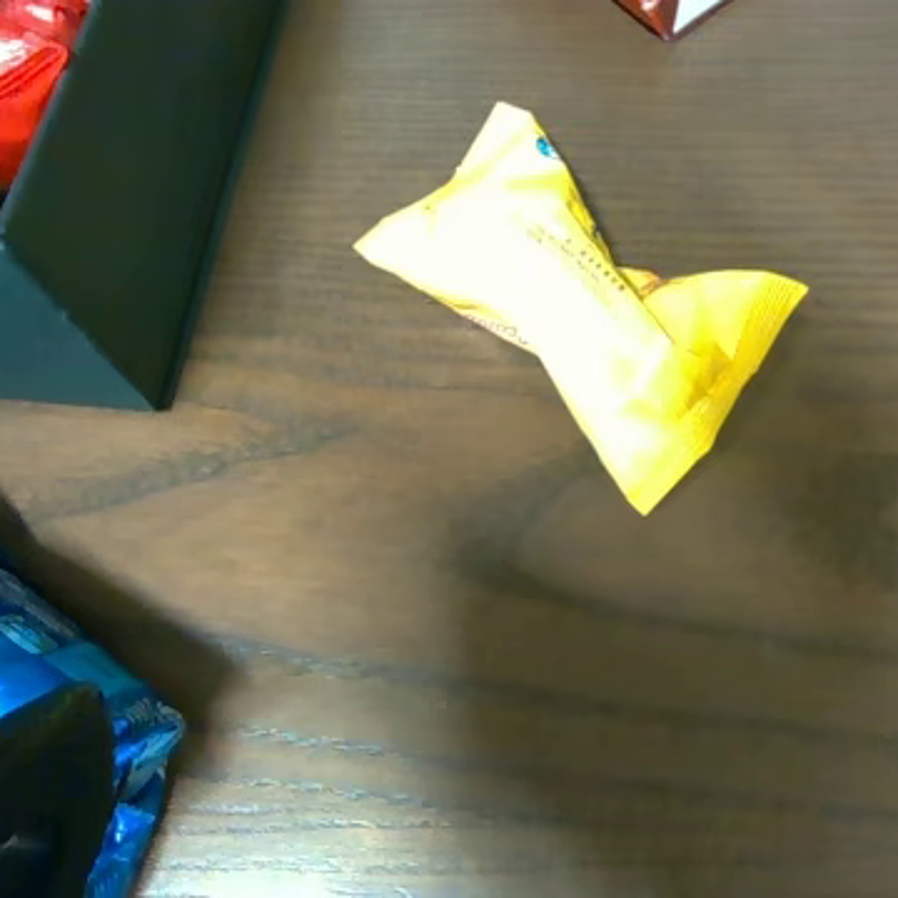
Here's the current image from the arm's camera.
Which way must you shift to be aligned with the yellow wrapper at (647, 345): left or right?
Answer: right
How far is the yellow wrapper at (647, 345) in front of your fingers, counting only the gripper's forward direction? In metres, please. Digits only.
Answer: 0.11
